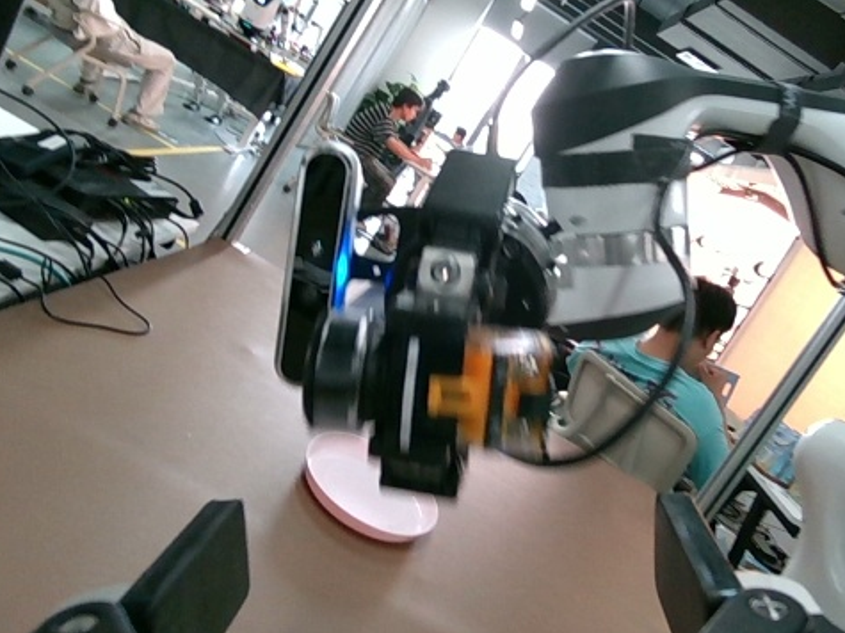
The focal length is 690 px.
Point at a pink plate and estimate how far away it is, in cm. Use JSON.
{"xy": [340, 472], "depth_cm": 87.2}
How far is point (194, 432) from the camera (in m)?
0.784
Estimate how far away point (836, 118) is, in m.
0.467
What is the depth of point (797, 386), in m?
1.559
